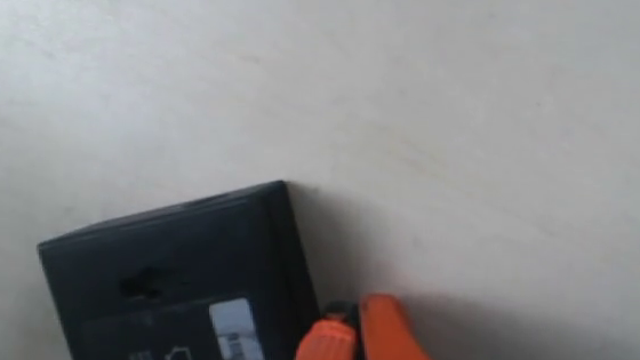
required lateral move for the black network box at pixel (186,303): left
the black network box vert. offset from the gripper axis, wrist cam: up 1.1 cm
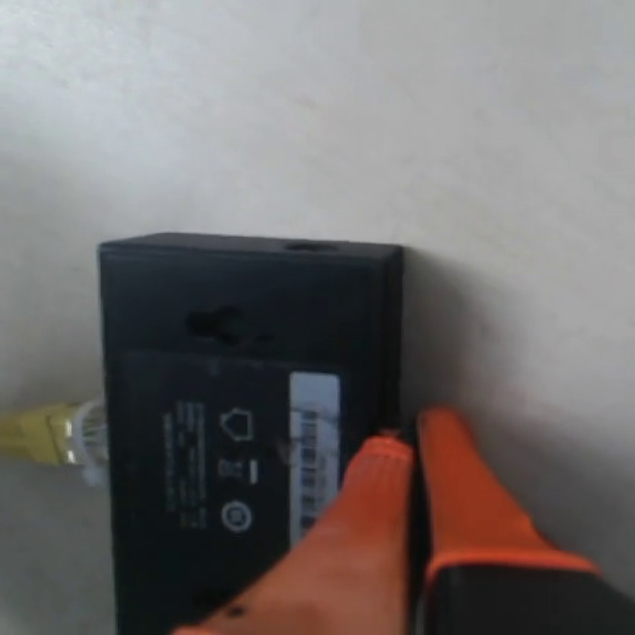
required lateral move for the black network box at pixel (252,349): left
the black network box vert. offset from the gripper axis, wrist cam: up 2.5 cm
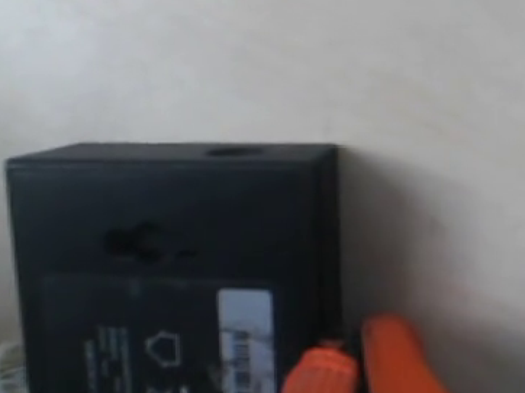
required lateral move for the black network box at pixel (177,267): left
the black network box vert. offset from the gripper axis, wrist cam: up 2.4 cm
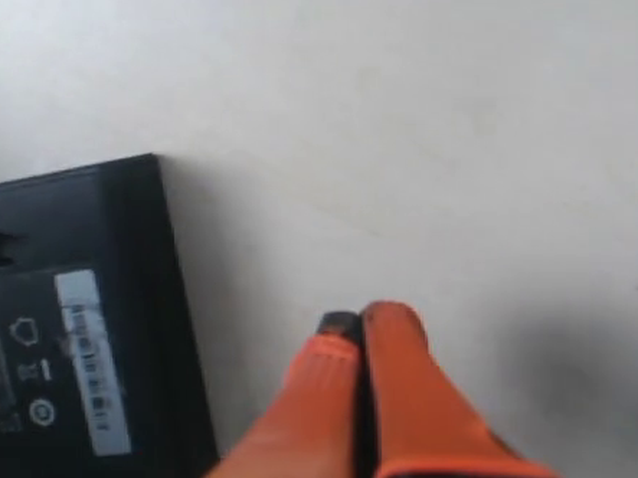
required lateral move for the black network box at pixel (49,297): left
